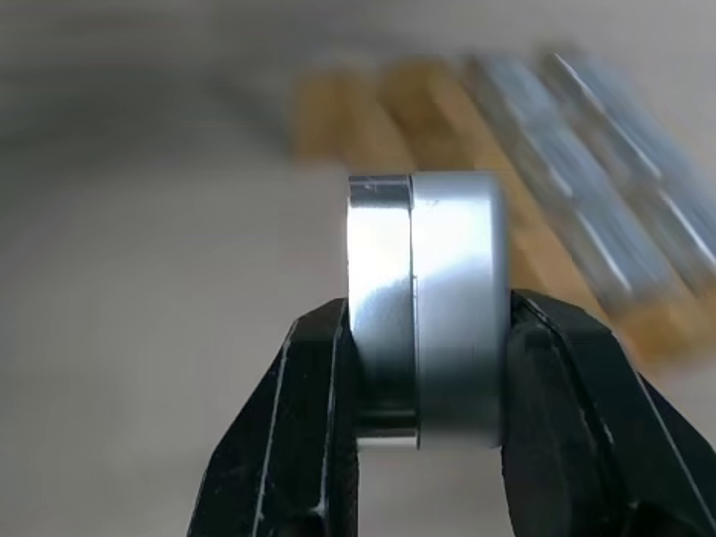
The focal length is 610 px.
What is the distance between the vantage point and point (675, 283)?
0.233 meters

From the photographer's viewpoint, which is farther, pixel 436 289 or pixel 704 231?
pixel 704 231

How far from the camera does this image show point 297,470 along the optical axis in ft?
0.200

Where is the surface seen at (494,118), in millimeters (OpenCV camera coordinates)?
(64, -70, 280)

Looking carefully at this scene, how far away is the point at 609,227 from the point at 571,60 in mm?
107

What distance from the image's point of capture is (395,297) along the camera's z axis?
85 millimetres

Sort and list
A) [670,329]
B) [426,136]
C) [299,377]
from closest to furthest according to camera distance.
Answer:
1. [299,377]
2. [670,329]
3. [426,136]

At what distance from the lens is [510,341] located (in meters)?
0.082

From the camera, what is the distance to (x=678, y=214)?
0.253 meters

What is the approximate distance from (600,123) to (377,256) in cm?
23.6

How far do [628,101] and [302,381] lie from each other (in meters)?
0.273

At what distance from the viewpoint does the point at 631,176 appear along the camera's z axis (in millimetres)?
267

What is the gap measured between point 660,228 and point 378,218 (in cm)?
20.9

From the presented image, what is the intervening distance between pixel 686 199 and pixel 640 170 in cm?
2.3

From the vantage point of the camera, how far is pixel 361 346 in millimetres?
86

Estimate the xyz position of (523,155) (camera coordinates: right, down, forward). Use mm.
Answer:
(74, -50, 266)

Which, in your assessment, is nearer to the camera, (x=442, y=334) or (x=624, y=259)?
(x=442, y=334)

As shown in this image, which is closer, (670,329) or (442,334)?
(442,334)

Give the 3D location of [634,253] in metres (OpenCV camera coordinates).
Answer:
(0.109, -0.006, 0.234)

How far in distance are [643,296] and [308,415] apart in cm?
19.7

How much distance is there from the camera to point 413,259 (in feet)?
0.281

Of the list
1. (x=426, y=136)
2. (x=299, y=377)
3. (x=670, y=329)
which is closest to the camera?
(x=299, y=377)

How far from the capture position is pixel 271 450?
0.209 ft
